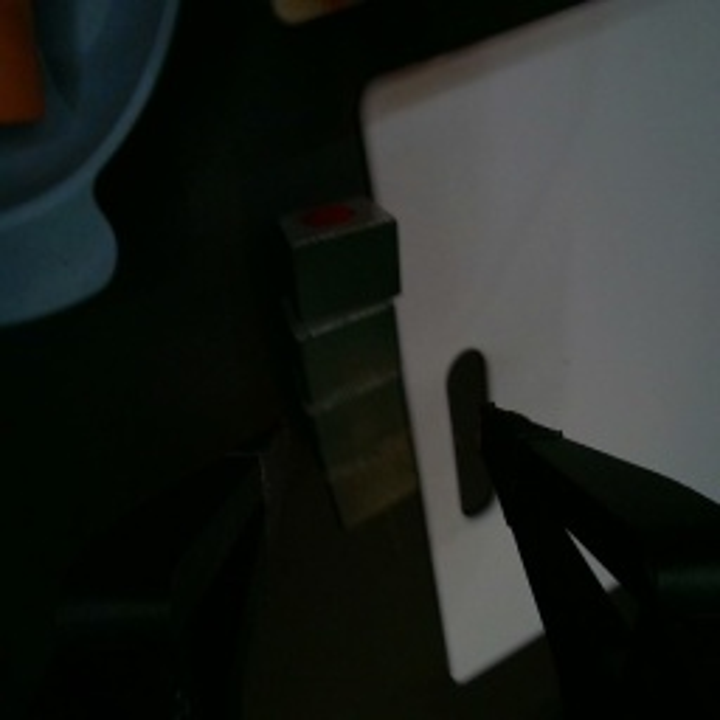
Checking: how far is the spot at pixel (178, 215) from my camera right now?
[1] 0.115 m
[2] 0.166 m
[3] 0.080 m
[2]
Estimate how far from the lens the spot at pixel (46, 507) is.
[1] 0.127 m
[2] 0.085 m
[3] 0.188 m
[3]
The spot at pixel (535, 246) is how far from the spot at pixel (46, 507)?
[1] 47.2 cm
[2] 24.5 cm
[2]
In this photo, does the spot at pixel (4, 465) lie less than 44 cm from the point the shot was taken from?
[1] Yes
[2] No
[1]
